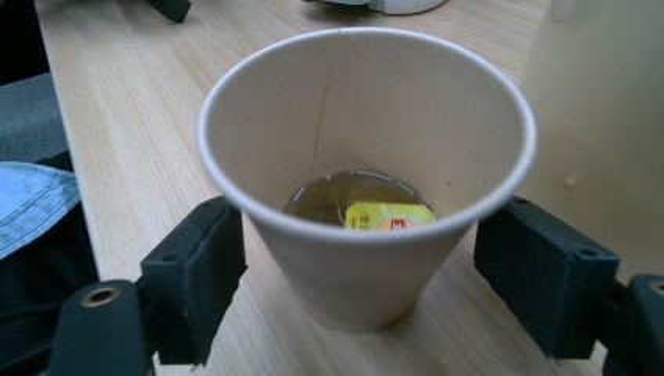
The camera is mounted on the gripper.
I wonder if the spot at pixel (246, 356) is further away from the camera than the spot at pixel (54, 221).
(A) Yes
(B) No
B
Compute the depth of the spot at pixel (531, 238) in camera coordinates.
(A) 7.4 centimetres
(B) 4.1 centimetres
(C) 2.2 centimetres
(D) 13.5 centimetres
A
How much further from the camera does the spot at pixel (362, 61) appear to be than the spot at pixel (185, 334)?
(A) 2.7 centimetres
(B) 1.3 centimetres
A
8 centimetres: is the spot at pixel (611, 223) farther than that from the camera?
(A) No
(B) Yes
B
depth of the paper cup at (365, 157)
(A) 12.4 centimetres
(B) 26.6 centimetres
A
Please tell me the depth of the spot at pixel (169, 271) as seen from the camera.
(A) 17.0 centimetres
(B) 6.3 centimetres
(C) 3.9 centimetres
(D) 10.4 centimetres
B
